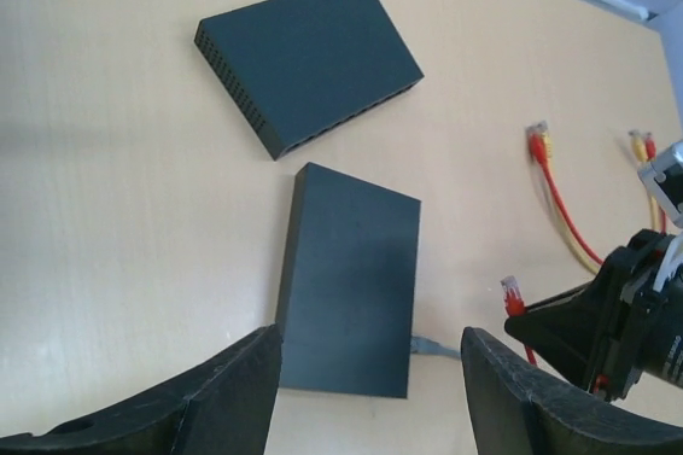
Tell the distance of the fingers tips to the black TP-Link switch located at (x=307, y=59). Round it. Say it as you would aloud. twenty-eight centimetres
